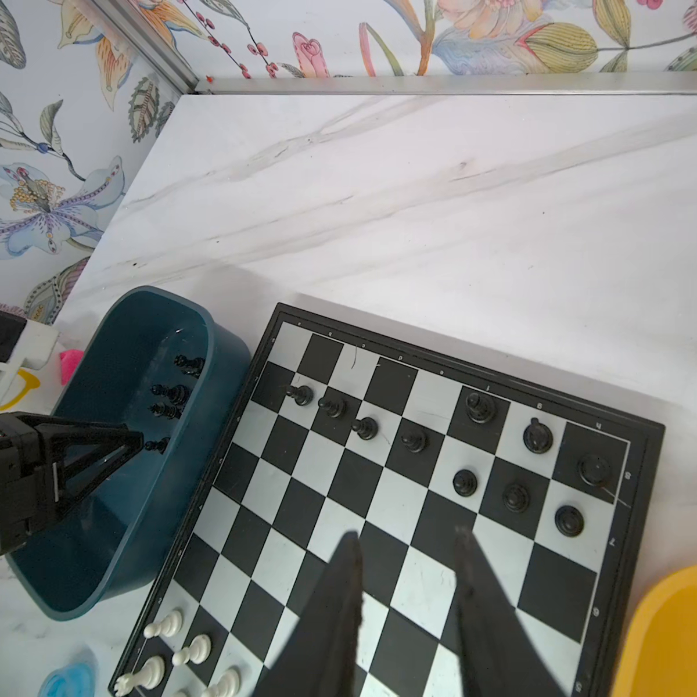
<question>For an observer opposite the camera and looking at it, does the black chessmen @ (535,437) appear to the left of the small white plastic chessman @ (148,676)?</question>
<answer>yes</answer>
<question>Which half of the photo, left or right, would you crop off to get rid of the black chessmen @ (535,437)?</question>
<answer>right</answer>
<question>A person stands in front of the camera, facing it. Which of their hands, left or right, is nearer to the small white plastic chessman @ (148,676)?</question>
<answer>right</answer>
